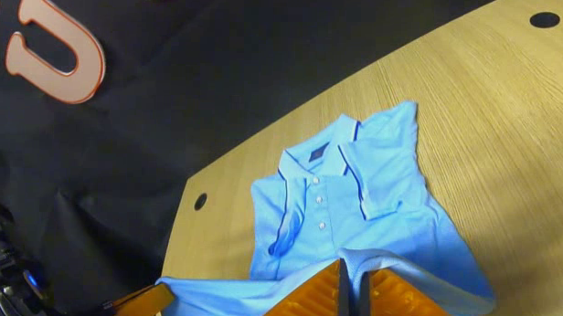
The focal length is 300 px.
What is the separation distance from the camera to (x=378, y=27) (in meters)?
0.445

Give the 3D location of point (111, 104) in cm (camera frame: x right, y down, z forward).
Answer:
(-39.3, -12.4, 57.6)

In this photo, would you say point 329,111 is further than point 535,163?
Yes

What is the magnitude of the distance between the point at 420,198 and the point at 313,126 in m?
0.300

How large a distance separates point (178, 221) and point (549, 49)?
0.835 meters

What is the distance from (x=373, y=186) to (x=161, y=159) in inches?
23.71

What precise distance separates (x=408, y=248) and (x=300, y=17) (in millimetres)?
414

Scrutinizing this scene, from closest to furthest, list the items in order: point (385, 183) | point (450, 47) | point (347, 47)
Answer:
point (385, 183) < point (450, 47) < point (347, 47)

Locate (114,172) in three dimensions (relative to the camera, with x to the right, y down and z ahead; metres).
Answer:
(-0.461, 0.050, 0.708)

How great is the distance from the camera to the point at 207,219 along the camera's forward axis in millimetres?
588

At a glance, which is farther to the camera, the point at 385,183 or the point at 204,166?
the point at 204,166

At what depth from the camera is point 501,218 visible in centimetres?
20.4

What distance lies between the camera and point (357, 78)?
20.75 inches

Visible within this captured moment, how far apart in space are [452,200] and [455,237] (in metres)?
0.047

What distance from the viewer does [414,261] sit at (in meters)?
0.240

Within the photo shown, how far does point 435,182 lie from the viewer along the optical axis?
28.3 cm

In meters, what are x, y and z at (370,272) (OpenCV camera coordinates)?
(0.039, 0.063, 0.125)

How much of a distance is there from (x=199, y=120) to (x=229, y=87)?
127 mm

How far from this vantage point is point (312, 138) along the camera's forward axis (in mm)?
504

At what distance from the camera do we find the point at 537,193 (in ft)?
0.616

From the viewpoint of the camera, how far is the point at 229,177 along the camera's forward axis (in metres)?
0.634

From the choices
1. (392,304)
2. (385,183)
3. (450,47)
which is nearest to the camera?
(392,304)

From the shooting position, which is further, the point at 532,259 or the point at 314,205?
the point at 314,205
